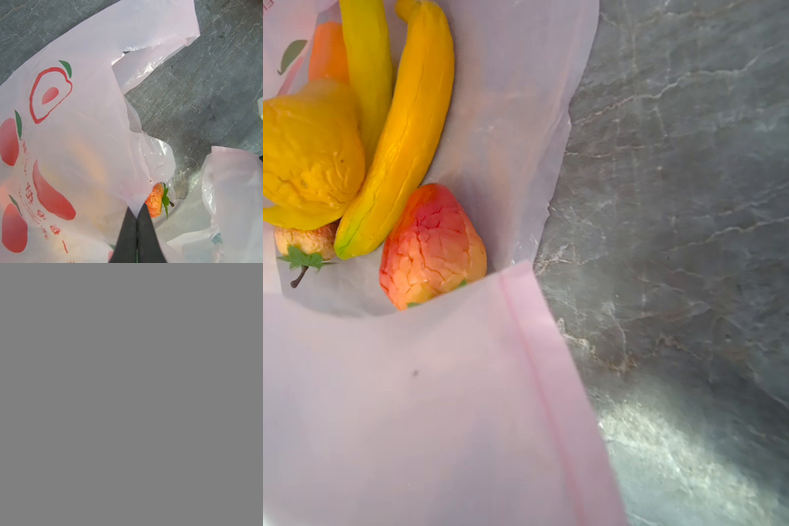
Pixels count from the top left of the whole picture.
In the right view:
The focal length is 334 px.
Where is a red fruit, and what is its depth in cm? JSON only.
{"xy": [432, 246], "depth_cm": 15.7}
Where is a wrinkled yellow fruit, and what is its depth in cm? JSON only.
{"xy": [303, 149], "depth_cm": 17.5}
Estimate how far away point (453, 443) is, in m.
0.159
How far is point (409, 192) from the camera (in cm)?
21.7
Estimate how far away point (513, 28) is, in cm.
18.2
